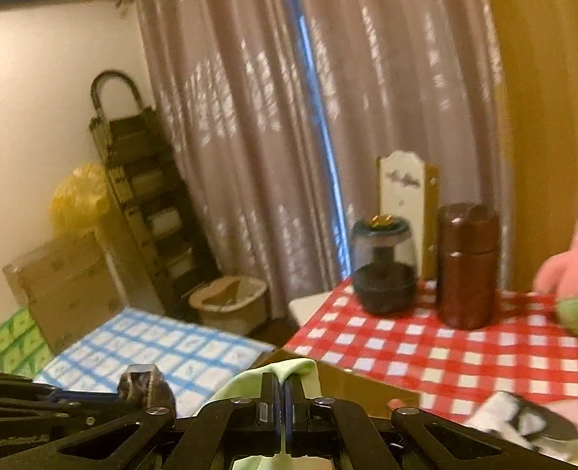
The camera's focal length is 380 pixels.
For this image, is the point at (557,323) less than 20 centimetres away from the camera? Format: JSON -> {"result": false}
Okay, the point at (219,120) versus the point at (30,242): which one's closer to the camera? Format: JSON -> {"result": "point at (30,242)"}
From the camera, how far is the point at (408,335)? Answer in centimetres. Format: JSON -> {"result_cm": 60}
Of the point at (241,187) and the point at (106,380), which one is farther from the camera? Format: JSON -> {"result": "point at (241,187)"}
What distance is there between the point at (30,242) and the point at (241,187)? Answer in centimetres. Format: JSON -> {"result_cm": 115}
